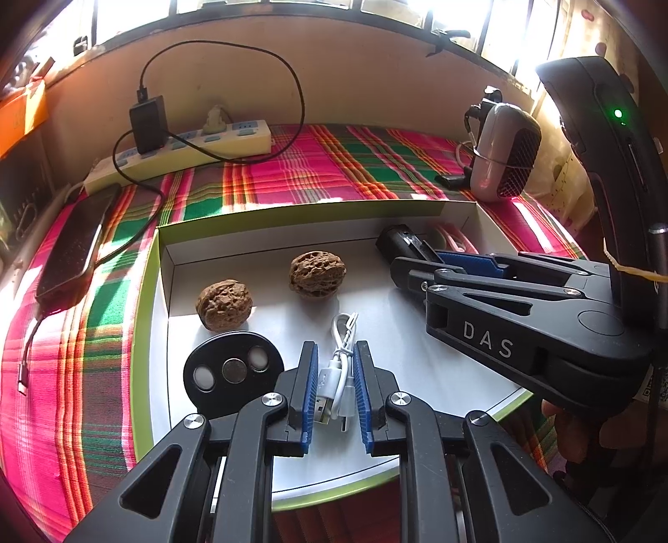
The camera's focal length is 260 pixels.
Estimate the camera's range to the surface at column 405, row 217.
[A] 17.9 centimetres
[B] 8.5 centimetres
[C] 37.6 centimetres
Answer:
[A] 17.9 centimetres
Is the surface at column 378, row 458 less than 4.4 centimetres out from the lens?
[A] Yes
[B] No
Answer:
[B] No
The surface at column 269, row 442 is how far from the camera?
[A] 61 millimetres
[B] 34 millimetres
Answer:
[A] 61 millimetres
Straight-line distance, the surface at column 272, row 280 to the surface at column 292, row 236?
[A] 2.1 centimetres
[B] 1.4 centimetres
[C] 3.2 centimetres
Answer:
[C] 3.2 centimetres
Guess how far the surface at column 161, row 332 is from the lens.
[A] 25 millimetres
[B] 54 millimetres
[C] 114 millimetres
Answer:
[C] 114 millimetres
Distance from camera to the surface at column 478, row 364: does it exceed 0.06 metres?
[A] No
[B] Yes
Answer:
[B] Yes
